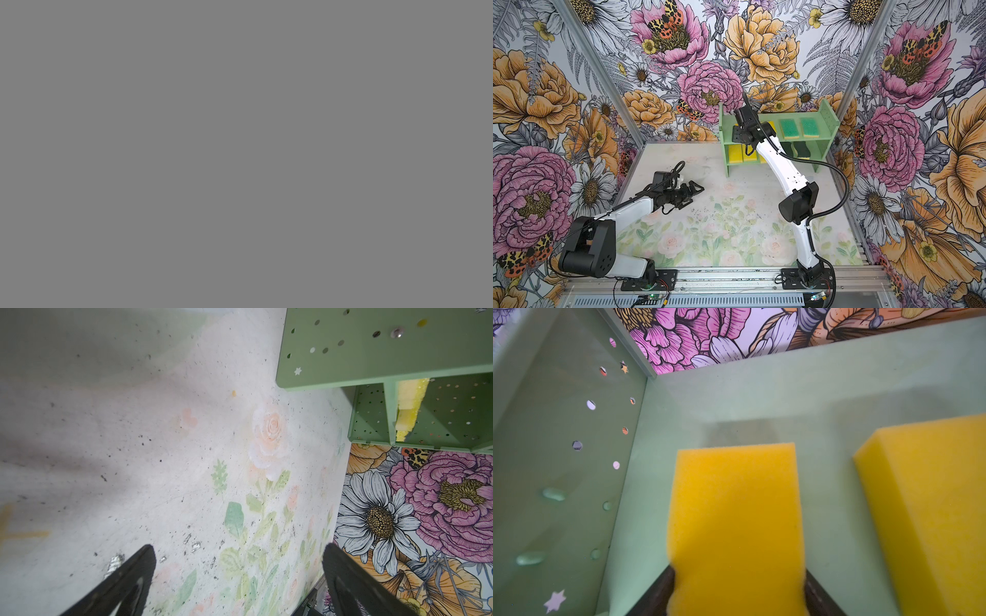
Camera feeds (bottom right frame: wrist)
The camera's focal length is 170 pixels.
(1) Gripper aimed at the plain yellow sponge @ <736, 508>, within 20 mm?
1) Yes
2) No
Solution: 2
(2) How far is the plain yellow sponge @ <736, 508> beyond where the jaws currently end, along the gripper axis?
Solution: 0.3 in
